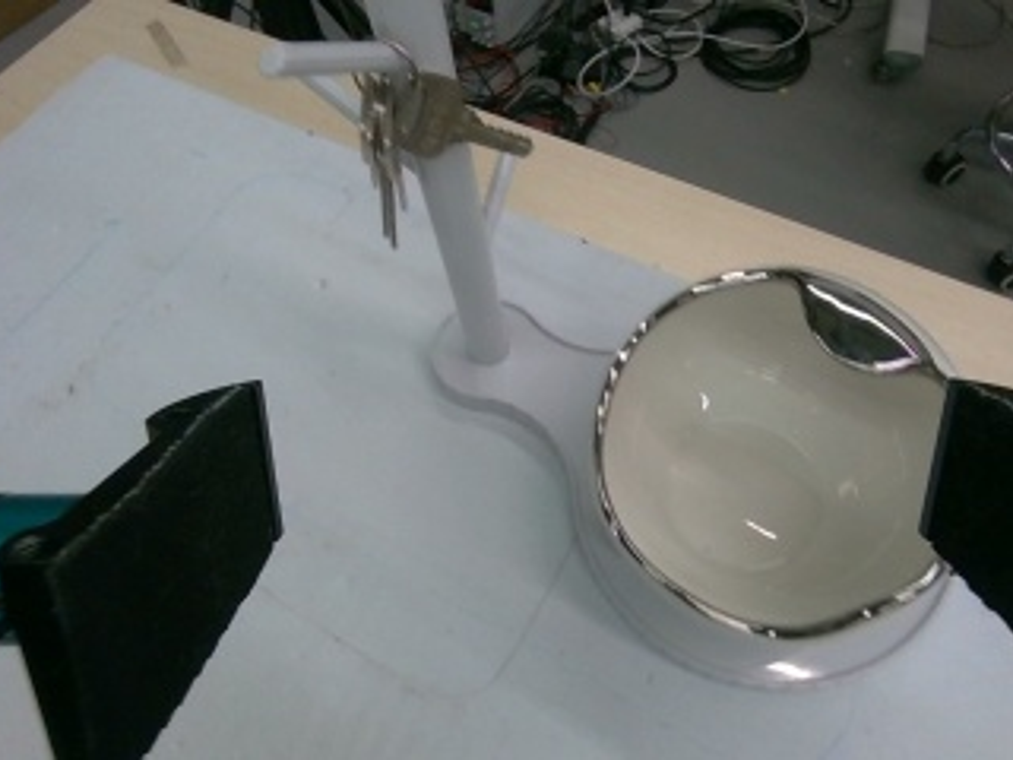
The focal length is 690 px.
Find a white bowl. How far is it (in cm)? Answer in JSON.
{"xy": [770, 568], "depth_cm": 28.5}
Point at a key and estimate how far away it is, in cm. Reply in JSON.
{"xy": [438, 121], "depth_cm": 20.0}
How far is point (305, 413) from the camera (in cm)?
35.0
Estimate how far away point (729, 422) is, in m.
0.298
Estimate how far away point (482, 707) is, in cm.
28.3
